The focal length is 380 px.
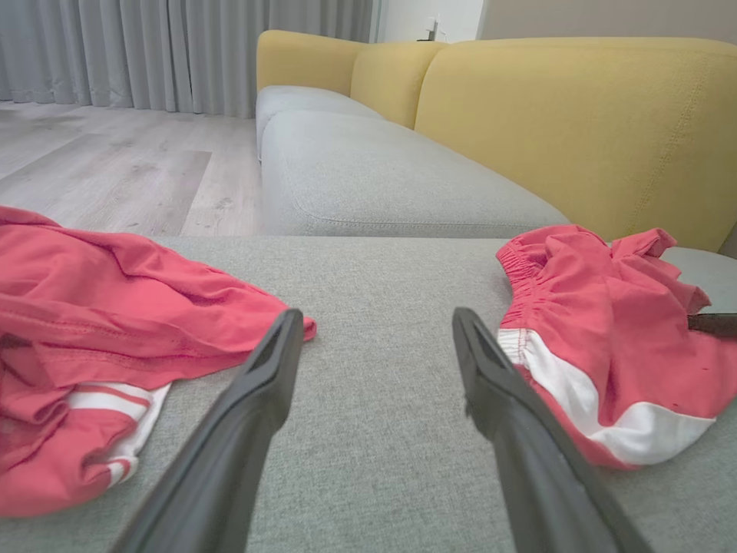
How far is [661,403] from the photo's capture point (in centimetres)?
19.9

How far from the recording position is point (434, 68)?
142.4cm

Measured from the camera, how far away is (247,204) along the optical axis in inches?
58.22

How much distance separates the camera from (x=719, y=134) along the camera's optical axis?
597mm

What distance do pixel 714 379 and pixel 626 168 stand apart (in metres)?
0.572

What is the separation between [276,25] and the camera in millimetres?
3073

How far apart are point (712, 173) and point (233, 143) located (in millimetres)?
2334

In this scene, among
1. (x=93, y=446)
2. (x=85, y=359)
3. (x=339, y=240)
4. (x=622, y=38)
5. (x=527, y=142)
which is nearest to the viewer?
(x=93, y=446)

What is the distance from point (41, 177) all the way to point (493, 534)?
1977 millimetres

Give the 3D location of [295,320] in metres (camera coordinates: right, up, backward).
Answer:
(-0.019, -0.011, -0.096)

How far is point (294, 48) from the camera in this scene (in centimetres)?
243.5

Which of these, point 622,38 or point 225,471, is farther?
point 622,38

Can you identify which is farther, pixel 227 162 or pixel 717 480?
pixel 227 162

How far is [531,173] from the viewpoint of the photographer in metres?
0.893

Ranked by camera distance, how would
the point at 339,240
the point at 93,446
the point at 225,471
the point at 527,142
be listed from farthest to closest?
the point at 527,142
the point at 339,240
the point at 93,446
the point at 225,471

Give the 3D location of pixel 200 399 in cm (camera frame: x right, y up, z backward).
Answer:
(-8.5, -6.2, -18.8)

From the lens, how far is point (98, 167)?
168.6 centimetres

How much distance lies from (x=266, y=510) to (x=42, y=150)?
7.776 feet

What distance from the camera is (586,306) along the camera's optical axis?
20.4 cm

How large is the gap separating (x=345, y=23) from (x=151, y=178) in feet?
7.990

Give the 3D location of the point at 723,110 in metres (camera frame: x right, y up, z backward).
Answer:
(0.576, 0.271, -0.579)

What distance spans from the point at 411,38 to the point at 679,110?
217.1cm

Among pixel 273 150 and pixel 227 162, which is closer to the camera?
pixel 273 150
